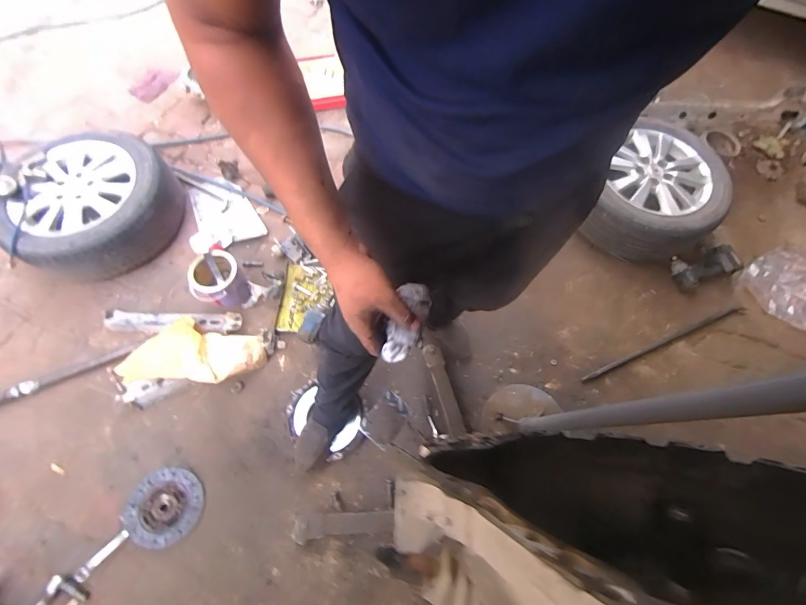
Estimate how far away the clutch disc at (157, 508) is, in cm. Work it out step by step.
Endpoints: (124, 508), (203, 508)
Real size ~ 22.0 cm
Size in pixels = 203 - 124 = 79 px
Focal length ~ 360 px
Depth = focal length * real size / size in pixels = 360 * 22.0 / 79 = 100.3 cm
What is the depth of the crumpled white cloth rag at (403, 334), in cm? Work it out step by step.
Endpoints: (418, 284), (394, 363)
Real size ~ 10.7 cm
Size in pixels = sqrt((418 - 394)**2 + (363 - 284)**2) = 83 px
Depth = focal length * real size / size in pixels = 360 * 10.7 / 83 = 46.4 cm
